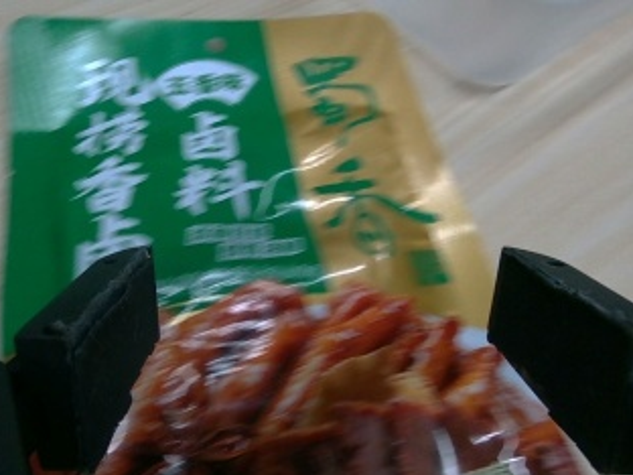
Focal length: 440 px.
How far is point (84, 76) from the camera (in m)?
0.180
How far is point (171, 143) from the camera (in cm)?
16.7
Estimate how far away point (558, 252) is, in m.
0.162
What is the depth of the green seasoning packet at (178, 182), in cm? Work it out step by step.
Real size ≈ 16.4 cm
Endpoints: (13, 184), (449, 179)
Size in the image = √((449 − 13)² + (184 − 179)²) = 436 px
Distance = focal length × real size / size in the image = 440 × 16.4 / 436 = 16.6 cm
